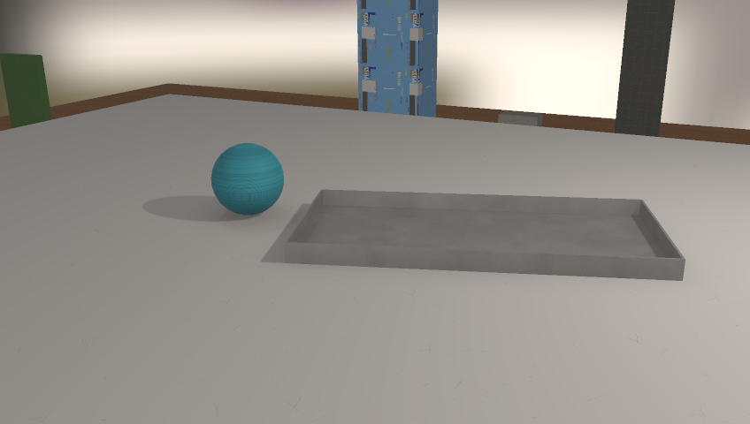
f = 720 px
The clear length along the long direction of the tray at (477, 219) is 31.2 cm.
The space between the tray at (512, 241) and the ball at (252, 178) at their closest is 3.4 cm.
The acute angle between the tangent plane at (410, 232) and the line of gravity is 90 deg.
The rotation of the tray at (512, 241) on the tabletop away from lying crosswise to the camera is 8 deg.
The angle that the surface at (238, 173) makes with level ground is 65 deg.
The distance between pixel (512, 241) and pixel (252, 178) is 24.7 cm.
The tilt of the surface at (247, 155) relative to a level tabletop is 34 deg.
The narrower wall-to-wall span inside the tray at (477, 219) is 14.8 cm.
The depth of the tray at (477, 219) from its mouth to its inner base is 1.6 cm.
